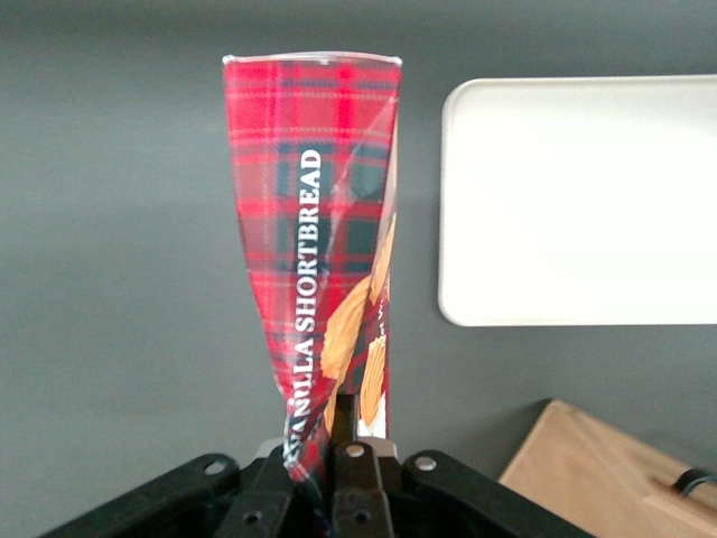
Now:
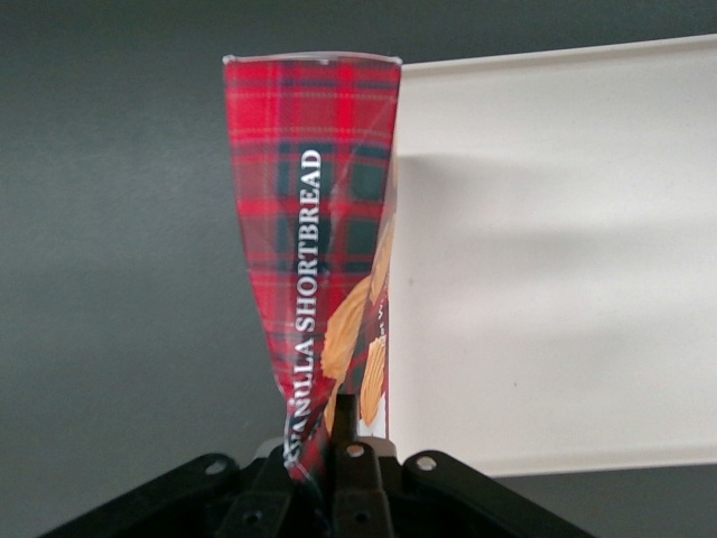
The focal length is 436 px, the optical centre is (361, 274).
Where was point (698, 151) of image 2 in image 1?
[674, 142]
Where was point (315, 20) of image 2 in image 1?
[466, 49]
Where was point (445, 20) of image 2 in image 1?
[540, 55]
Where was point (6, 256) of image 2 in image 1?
hidden
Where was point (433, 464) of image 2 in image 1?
on the gripper
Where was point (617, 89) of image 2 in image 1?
[632, 102]
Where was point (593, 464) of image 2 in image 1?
[596, 325]
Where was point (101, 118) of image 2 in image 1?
hidden
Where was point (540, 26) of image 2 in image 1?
[593, 63]
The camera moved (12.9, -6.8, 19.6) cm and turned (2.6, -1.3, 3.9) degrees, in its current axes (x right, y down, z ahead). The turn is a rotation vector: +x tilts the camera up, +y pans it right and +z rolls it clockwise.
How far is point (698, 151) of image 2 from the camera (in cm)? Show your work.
Same point in image 1: (674, 142)
Lens distortion: small
With the camera's turn undone = (674, 142) rotated by (-2.6, 1.3, -3.9) degrees = (676, 140)
Parallax in x = 676 - 698 = -22 px
Pixels from centre = 676 - 361 = 315 px
Depth = (focal length × move right - pixels from centre × move ahead) / parallax = (436 × 12.9 - 315 × 19.6) / (-22) = (5624.4 - 6174) / (-22) = -549.6 / (-22) = 25.0 cm
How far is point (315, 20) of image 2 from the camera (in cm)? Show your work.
Same point in image 1: (466, 49)
Lens distortion: small
With the camera's turn undone = (466, 49) rotated by (-2.6, 1.3, -3.9) degrees = (459, 66)
Parallax in x = 459 - 315 = 144 px
Pixels from centre = 459 - 361 = 98 px
Depth = (focal length × move right - pixels from centre × move ahead) / parallax = (436 × 12.9 - 98 × 19.6) / 144 = (5624.4 - 1920.8) / 144 = 3703.6 / 144 = 25.7 cm
